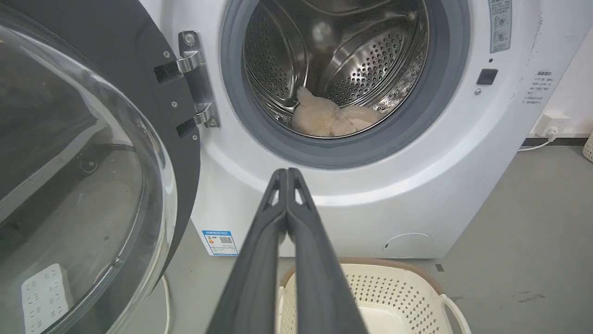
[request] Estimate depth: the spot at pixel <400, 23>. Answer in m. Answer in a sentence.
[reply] The spot at pixel <400, 23> lies at roughly 0.588 metres from the camera.
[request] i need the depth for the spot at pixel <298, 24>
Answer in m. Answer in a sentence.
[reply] The image puts the spot at pixel <298, 24> at a depth of 0.604 metres.
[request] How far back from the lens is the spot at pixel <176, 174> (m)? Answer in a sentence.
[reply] The image puts the spot at pixel <176, 174> at a depth of 0.305 metres.
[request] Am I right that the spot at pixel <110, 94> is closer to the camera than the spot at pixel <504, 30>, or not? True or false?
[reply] true
